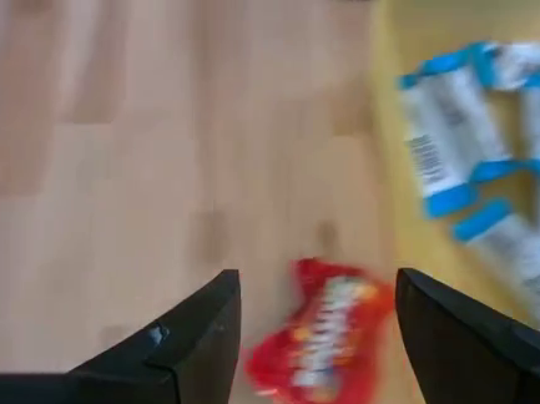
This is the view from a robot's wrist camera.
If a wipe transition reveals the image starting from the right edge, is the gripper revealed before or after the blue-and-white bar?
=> After.
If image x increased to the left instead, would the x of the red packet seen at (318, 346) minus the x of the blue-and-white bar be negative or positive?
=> Positive.
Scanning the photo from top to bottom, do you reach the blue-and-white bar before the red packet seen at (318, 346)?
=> Yes.
